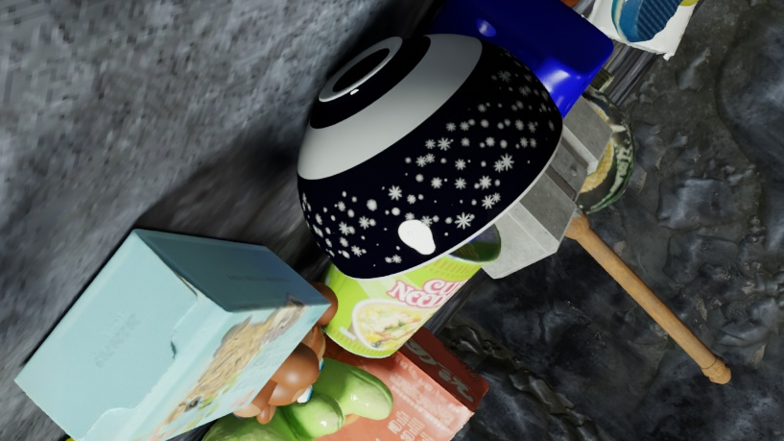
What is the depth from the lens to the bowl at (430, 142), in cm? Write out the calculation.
Edges: (299, 150), (556, 149)
Physical span across the line of sight: about 11.1 cm
Apparent span = sqrt((556 - 299)^2 + (150 - 149)^2) = 257 px
Focal length: about 880 px
Depth = focal length * physical span / apparent span = 880 * 11.1 / 257 = 38.0 cm
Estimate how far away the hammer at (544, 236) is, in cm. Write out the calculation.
Edges: (487, 264), (730, 378)
Physical span across the line of sight: about 23.6 cm
Apparent span = sqrt((730 - 487)^2 + (378 - 264)^2) = 268 px
Depth = focal length * physical span / apparent span = 880 * 23.6 / 268 = 77.5 cm
